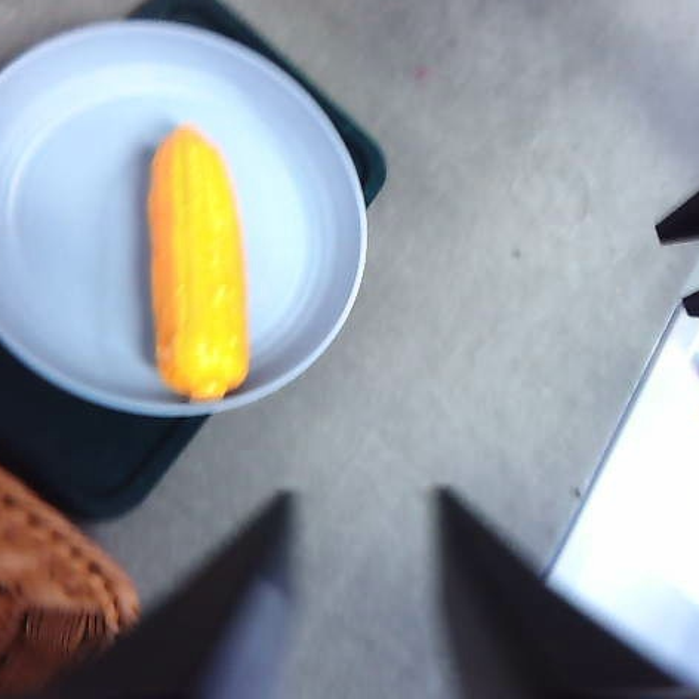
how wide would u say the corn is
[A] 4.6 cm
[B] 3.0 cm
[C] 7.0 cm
A
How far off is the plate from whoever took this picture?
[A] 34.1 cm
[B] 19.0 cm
A
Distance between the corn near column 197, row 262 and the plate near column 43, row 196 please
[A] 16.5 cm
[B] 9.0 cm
B
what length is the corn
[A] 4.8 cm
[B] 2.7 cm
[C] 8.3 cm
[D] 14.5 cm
D
